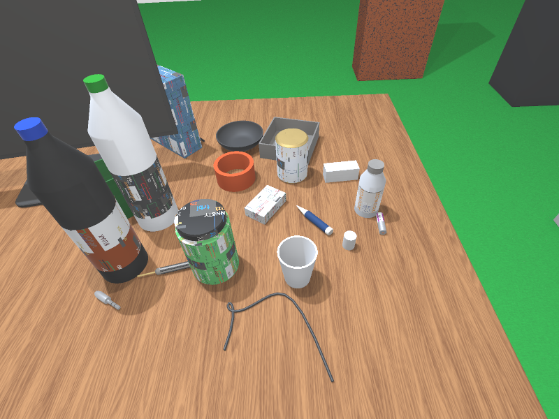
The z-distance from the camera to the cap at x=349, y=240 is 60 cm.
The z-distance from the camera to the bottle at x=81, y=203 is 45 cm.
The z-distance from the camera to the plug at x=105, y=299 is 56 cm.
